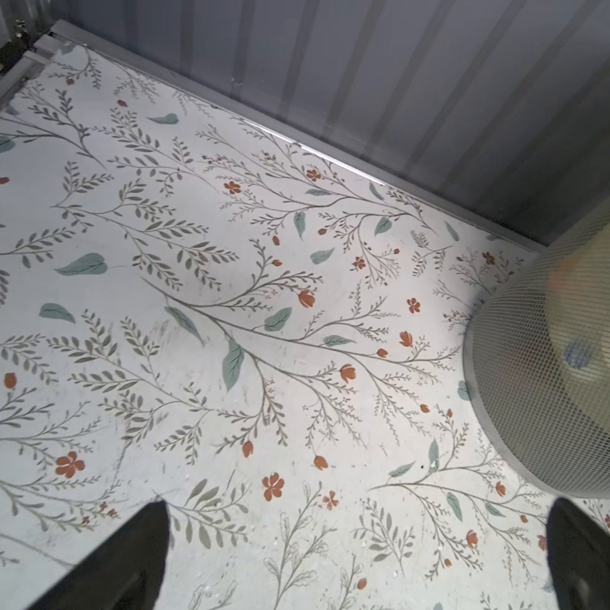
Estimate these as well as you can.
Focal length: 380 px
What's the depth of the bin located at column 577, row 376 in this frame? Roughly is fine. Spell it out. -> twenty-nine centimetres
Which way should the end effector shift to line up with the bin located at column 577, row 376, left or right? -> right
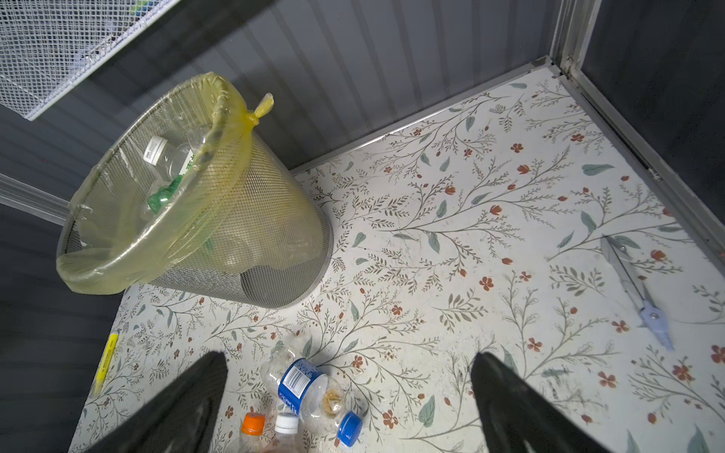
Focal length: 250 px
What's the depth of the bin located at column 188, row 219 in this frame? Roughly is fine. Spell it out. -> twenty-four centimetres
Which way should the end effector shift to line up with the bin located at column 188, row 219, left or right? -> left
